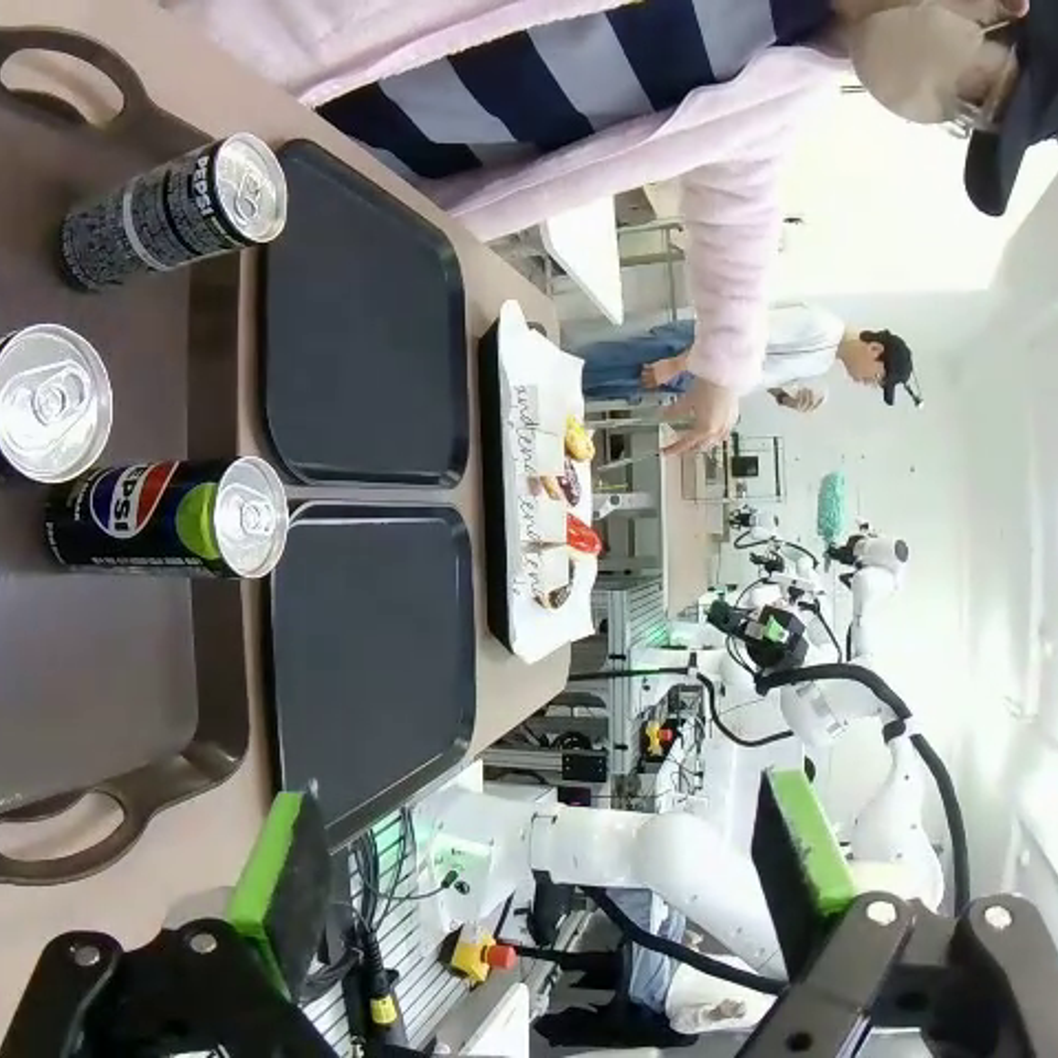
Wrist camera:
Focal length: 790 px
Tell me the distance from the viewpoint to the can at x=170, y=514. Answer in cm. about 30.7 centimeters
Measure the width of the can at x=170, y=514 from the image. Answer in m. about 0.044 meters
